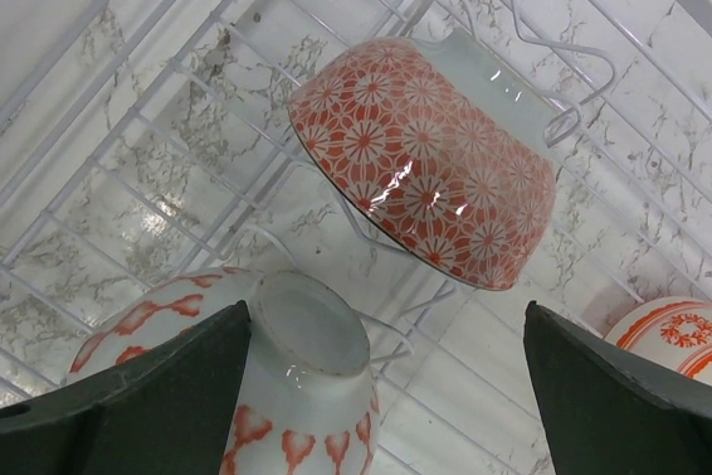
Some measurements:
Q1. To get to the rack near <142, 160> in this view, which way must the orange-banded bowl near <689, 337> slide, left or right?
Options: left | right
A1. left

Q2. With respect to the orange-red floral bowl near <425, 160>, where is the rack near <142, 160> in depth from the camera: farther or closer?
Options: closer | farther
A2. farther

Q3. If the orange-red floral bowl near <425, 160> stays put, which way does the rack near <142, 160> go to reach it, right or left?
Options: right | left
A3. right

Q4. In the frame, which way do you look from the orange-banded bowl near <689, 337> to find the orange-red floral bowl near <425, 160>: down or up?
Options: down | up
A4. up

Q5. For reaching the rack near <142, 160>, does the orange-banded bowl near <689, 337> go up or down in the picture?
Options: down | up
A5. up

